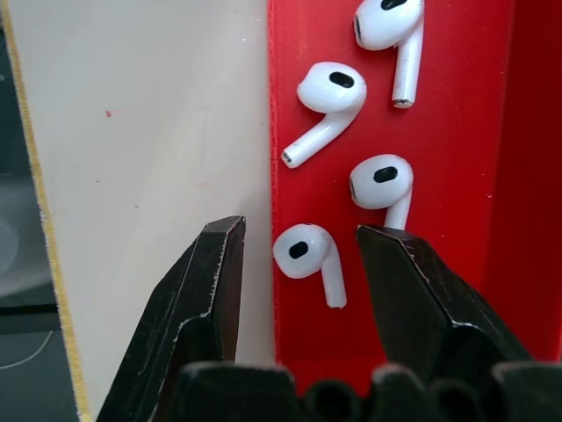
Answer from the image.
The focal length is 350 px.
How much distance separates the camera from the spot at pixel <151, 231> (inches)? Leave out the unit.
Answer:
4.3
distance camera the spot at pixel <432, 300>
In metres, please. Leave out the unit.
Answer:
0.065
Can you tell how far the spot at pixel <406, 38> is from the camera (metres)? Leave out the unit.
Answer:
0.095
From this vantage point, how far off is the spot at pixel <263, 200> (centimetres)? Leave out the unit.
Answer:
10.8
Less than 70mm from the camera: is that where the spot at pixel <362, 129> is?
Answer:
no
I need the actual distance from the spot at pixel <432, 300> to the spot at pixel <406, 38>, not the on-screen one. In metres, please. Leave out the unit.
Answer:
0.071
